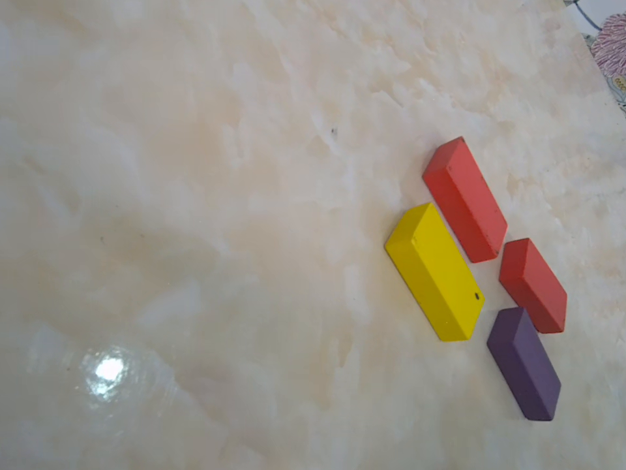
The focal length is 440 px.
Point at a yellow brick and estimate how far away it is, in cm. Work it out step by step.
Pixel: (426, 255)
Endpoints: (404, 215), (471, 335)
Apparent size = √((471 - 404)² + (335 - 215)²) = 137 px
Physical size ≈ 6.5 cm
Distance from the camera = focal length · physical size / apparent size = 440 · 6.5 / 137 = 20.9 cm
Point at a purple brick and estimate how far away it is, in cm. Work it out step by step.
Pixel: (525, 367)
Endpoints: (499, 312), (552, 419)
Apparent size = √((552 - 499)² + (419 - 312)²) = 119 px
Physical size ≈ 6.6 cm
Distance from the camera = focal length · physical size / apparent size = 440 · 6.6 / 119 = 24.4 cm
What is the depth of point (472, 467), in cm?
22.8
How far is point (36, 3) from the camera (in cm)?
12.6
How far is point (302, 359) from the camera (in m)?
0.169
